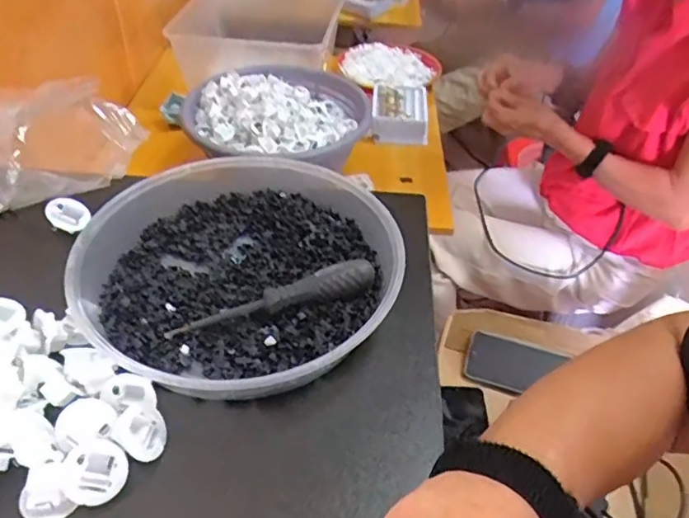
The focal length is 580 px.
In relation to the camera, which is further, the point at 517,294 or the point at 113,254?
the point at 517,294

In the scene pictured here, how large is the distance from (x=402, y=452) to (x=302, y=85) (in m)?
0.83

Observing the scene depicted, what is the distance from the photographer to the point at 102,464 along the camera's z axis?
325mm

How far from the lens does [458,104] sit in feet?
6.05

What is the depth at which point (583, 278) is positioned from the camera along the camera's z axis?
988mm

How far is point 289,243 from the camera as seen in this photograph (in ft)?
1.52

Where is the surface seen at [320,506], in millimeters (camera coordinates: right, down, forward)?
(-14, 139, 325)

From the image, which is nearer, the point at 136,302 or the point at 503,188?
the point at 136,302

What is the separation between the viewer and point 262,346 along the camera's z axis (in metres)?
0.39

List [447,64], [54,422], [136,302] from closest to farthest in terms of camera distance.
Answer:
[54,422] → [136,302] → [447,64]

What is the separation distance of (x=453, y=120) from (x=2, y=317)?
1751 millimetres

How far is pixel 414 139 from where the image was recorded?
1084 mm

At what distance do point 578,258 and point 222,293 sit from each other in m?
0.76

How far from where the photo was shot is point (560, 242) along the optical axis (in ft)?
3.37

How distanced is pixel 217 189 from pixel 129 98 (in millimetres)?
790

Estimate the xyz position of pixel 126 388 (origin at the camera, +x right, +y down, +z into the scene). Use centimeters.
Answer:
(-13.2, 7.9, 35.3)

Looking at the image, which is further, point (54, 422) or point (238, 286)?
point (238, 286)

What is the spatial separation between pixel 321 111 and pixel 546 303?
1.754 ft

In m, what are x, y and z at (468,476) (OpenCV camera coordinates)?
(0.049, 0.087, 0.232)

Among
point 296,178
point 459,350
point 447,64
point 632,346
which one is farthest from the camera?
point 447,64

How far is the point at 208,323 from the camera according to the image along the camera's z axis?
0.41 m

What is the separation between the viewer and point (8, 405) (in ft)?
1.11

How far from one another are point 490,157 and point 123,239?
70.24 inches
